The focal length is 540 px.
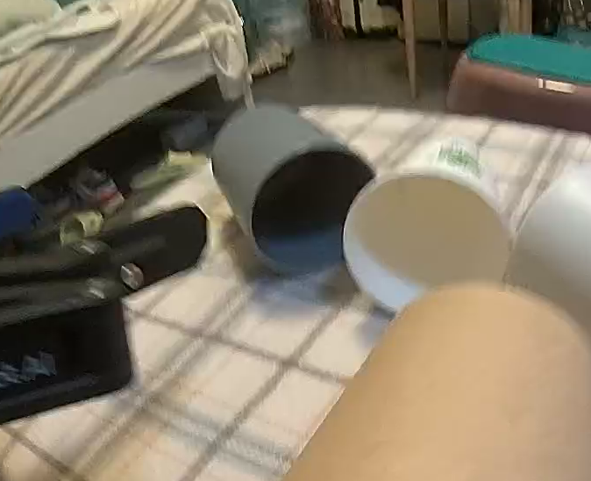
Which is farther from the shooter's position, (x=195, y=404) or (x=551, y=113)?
(x=551, y=113)

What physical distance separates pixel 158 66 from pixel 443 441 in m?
1.639

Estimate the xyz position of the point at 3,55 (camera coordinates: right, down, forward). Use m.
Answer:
(-0.804, -0.523, 1.250)

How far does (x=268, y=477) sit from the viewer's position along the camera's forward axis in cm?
18.7

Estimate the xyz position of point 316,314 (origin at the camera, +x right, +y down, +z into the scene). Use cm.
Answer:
(1.0, 3.5, 25.7)

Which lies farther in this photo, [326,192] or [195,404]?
[326,192]

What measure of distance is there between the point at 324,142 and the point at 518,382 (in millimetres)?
170

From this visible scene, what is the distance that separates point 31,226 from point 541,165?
1.000 ft

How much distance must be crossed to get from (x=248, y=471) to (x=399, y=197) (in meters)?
0.124

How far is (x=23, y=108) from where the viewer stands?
4.134 ft

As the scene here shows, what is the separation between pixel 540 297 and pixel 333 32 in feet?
9.749

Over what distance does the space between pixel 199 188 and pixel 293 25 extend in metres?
2.672

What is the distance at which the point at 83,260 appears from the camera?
0.110 m

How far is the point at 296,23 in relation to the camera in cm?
283.5

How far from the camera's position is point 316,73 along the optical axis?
7.934ft

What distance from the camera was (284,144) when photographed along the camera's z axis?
265 mm

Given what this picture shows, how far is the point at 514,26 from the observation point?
236.5 cm

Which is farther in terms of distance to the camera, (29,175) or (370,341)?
(29,175)

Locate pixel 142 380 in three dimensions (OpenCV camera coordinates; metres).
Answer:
(-0.075, 0.063, 0.246)

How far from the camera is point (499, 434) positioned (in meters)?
0.097

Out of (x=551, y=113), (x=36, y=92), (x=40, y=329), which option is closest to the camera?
(x=40, y=329)

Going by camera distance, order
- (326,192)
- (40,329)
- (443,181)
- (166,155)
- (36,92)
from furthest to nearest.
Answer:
(166,155) → (36,92) → (326,192) → (443,181) → (40,329)

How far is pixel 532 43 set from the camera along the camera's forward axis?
2.481ft
